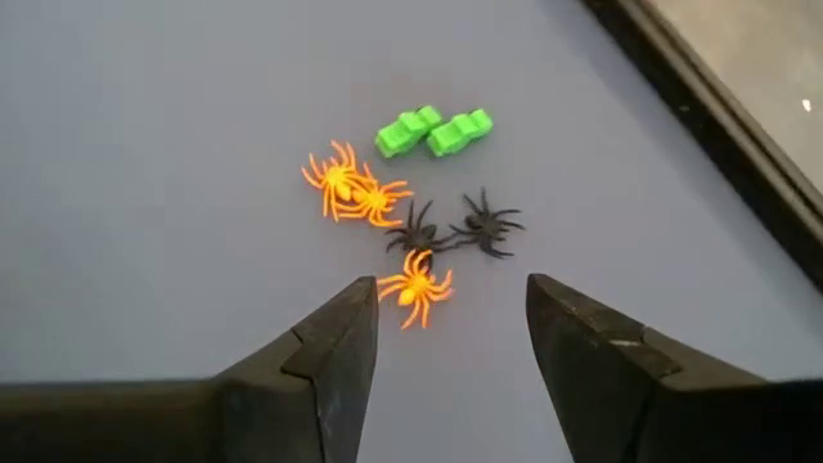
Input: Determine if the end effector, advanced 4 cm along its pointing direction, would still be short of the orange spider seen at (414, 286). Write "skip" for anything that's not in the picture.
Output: yes
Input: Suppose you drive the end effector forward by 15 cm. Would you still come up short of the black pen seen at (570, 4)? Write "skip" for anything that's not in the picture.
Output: skip
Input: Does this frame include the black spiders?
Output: yes
